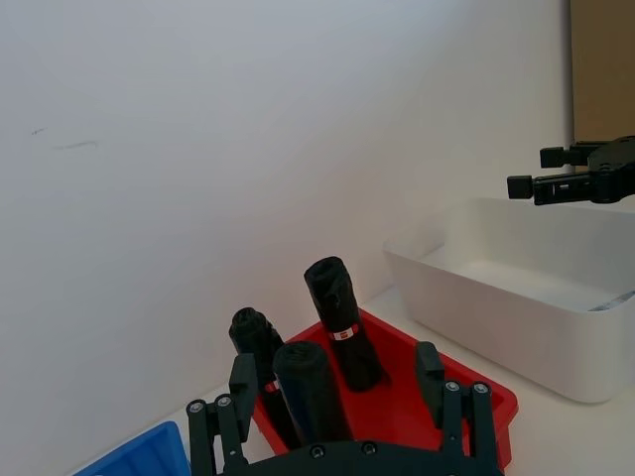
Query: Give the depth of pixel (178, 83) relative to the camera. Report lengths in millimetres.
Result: 447 mm
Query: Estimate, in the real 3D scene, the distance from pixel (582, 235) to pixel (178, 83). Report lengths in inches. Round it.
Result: 20 in
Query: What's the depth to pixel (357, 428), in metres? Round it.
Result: 0.41 m
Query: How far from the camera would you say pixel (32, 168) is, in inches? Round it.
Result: 16 in
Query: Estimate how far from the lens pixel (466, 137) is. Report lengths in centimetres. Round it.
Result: 68 cm
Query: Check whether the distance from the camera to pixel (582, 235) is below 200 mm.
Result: no
